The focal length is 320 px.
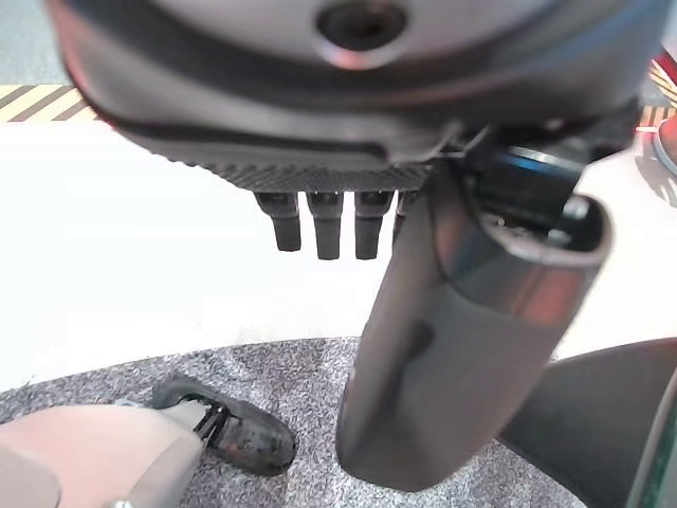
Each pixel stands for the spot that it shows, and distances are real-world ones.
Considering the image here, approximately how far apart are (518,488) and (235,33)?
651 mm

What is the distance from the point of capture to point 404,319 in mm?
64

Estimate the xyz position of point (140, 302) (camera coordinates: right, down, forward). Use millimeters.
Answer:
(-306, 48, 460)

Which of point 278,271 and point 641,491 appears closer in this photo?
point 641,491

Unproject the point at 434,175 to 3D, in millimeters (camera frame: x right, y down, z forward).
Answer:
(16, -18, 62)

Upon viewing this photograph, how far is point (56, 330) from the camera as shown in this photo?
424 millimetres

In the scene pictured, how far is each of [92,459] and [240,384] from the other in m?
0.296

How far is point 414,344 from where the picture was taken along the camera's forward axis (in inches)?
2.50

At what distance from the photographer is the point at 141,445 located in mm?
203

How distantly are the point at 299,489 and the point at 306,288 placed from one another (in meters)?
0.278

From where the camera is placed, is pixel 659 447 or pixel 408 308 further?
pixel 659 447

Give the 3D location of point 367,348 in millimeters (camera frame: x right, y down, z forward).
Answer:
(3, 20, 80)

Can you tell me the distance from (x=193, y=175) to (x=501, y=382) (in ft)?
1.949

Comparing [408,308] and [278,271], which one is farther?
[278,271]

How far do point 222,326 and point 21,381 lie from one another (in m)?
0.243

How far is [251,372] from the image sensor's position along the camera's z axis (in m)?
0.462

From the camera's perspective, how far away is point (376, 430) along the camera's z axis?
3.24 inches

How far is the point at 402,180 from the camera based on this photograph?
8.5 centimetres

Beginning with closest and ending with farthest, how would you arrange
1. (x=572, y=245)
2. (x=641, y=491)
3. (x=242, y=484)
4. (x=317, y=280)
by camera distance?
1. (x=572, y=245)
2. (x=641, y=491)
3. (x=242, y=484)
4. (x=317, y=280)

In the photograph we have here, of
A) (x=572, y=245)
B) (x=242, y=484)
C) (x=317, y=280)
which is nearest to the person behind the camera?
(x=572, y=245)

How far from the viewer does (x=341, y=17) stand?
4.2 cm

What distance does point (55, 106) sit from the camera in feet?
1.747

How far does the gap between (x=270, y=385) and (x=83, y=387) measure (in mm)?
234
